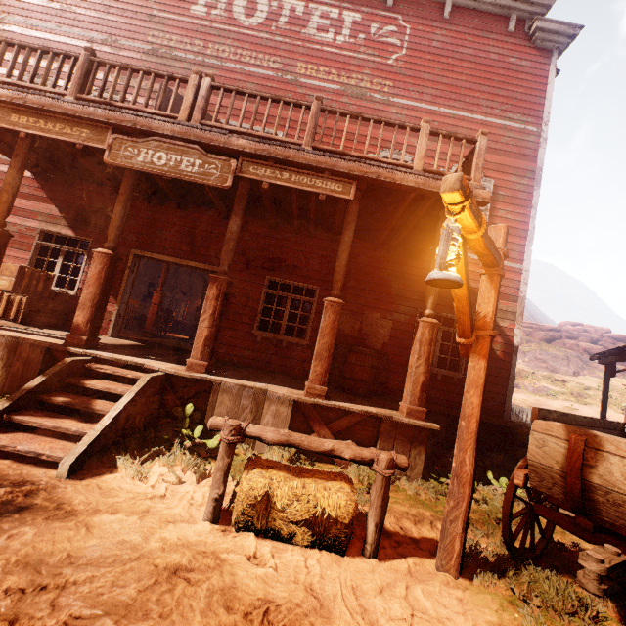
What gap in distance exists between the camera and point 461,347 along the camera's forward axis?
3.21 meters

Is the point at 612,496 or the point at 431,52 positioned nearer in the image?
the point at 612,496

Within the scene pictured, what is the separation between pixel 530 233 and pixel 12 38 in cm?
1523

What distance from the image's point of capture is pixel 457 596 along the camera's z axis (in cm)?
258

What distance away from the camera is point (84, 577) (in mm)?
2031

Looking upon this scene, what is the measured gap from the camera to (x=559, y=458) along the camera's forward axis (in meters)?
2.60

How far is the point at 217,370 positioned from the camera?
19.4 feet

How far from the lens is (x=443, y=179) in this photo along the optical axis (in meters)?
2.10

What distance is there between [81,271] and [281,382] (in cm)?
614

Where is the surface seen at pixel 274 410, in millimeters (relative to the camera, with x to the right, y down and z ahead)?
(-608, 1532, 4926)

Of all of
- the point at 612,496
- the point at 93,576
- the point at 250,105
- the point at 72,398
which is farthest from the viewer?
the point at 250,105

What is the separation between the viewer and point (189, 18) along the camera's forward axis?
29.3ft

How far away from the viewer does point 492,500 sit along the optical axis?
15.3 ft

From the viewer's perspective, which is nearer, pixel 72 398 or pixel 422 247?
pixel 72 398

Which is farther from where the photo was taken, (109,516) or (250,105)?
(250,105)

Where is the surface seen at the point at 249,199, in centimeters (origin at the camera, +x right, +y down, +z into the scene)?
(-146, -263, 722)

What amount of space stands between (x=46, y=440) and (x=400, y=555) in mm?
3957

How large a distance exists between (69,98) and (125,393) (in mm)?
4944

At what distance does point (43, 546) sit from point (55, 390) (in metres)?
2.63

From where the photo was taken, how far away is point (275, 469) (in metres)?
3.09

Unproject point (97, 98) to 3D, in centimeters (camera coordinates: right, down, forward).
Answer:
(-360, -358, 522)

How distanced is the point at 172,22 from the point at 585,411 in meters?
32.4

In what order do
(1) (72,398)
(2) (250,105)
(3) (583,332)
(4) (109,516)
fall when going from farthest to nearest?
(3) (583,332) → (2) (250,105) → (1) (72,398) → (4) (109,516)
